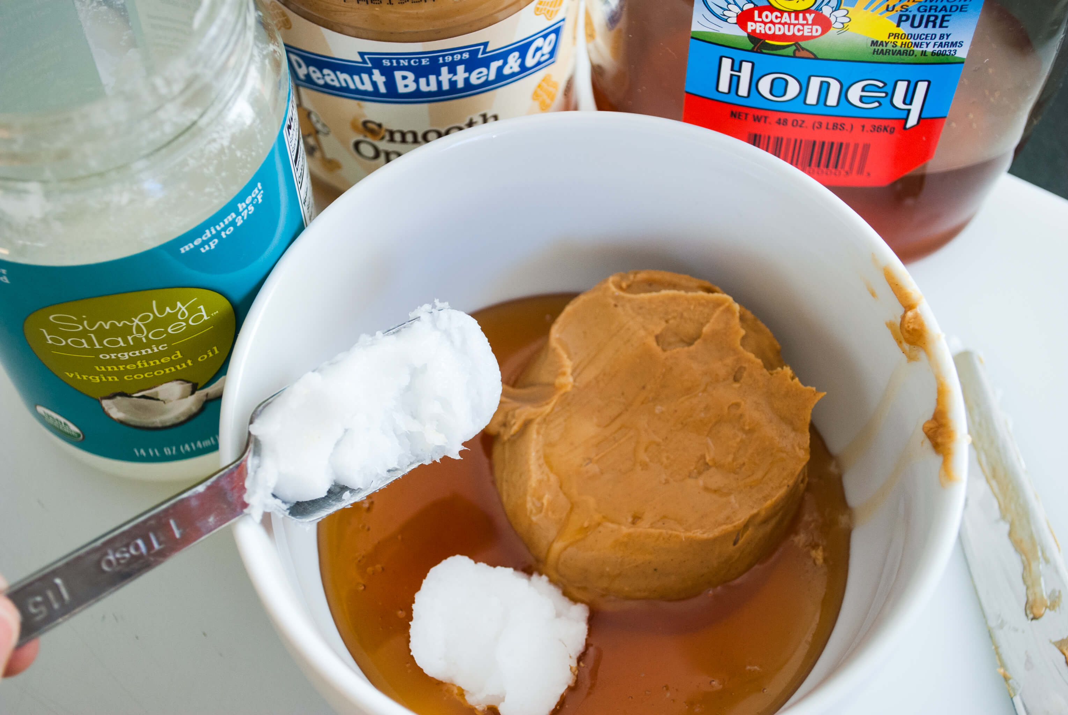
[INFO] the peanut butter scoop in bowl @ (652,440) to the blue banner on label @ (426,71) straight line: 10.7 cm
[INFO] the green oval logo @ (138,349) depth estimate: 33.4 cm
[INFO] distance from camera to the barcode on label @ (815,153): 38.8 cm
[INFO] the peanut butter scoop in bowl @ (652,440) observed depth: 36.4 cm
[INFO] line length the green oval logo @ (138,349) to the barcode on label @ (815,153): 17.8 cm
[INFO] camera-to-blue banner on label @ (426,71) distance: 36.8 cm
[INFO] camera depth of the spot at pixel (710,277): 39.2 cm
